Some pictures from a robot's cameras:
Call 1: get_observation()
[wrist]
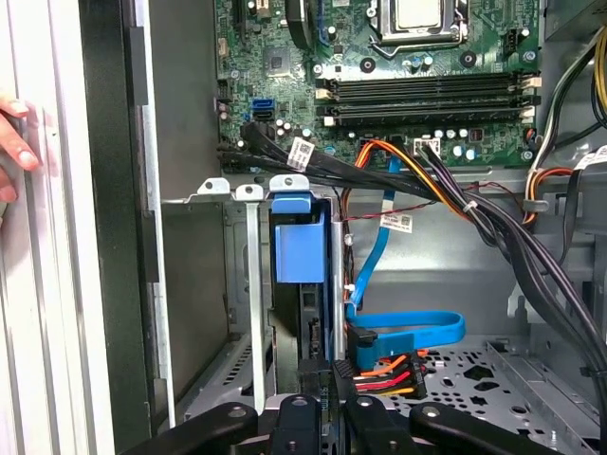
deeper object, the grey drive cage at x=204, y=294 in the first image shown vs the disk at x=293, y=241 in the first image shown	the grey drive cage
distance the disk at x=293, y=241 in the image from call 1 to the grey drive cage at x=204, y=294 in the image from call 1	131 mm
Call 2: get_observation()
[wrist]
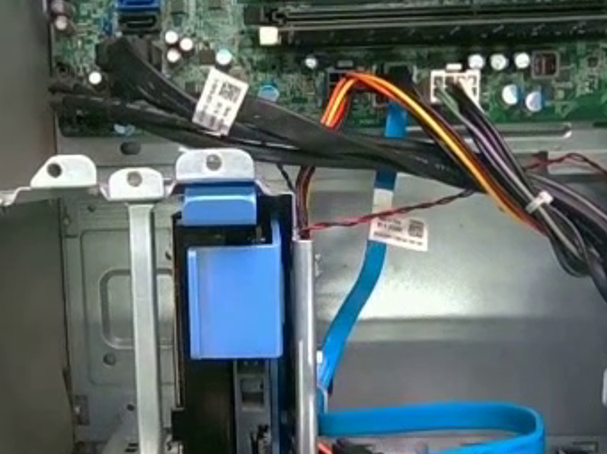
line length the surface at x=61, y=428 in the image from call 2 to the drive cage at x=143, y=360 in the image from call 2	151 mm
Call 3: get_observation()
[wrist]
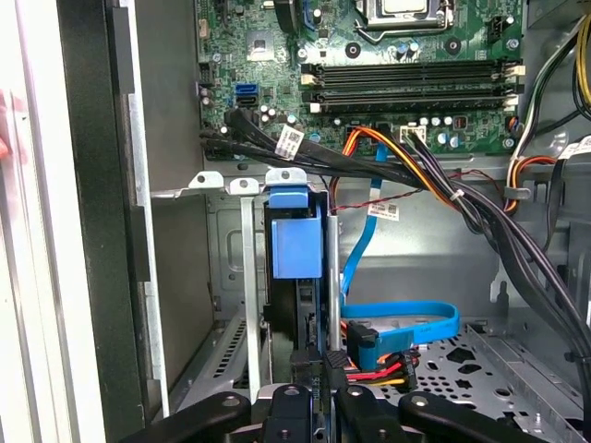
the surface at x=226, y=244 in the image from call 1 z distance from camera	329 mm
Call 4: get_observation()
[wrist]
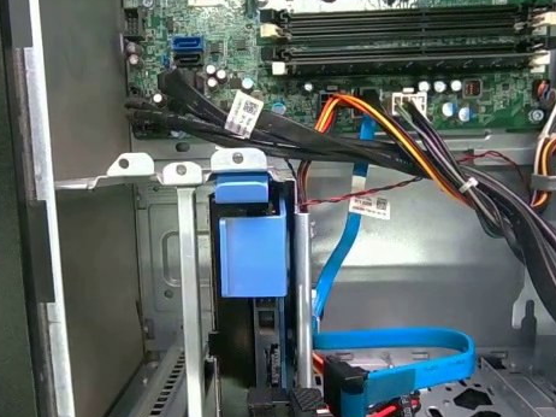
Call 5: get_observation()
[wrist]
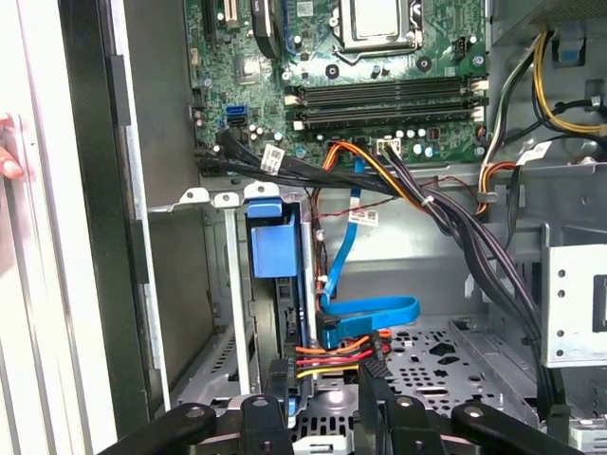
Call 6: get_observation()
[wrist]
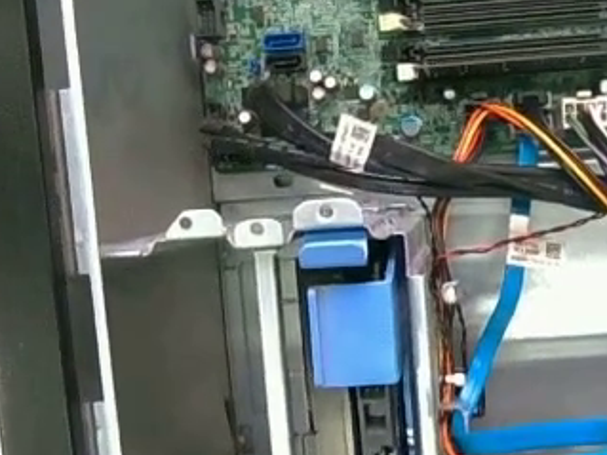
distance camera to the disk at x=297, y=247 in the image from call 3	159 mm
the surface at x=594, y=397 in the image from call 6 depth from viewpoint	332 mm
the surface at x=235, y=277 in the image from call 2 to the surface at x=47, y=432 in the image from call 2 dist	154 mm
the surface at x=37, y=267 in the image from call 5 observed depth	369 mm
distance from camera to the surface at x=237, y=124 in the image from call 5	317 mm
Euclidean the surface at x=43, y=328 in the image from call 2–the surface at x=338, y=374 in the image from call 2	135 mm
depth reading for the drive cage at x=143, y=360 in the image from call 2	163 mm
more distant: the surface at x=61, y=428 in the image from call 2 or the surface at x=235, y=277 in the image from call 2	the surface at x=61, y=428 in the image from call 2
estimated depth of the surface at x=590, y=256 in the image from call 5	176 mm
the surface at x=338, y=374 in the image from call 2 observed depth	327 mm
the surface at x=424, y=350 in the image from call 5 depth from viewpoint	304 mm
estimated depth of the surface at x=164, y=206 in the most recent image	290 mm
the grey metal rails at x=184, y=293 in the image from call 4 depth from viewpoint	156 mm
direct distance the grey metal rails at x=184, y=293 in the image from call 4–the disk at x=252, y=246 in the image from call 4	28 mm
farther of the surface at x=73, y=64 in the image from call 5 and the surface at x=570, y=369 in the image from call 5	the surface at x=570, y=369 in the image from call 5
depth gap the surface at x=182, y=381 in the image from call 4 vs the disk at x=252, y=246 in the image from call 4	106 mm
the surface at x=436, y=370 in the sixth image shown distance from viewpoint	253 mm
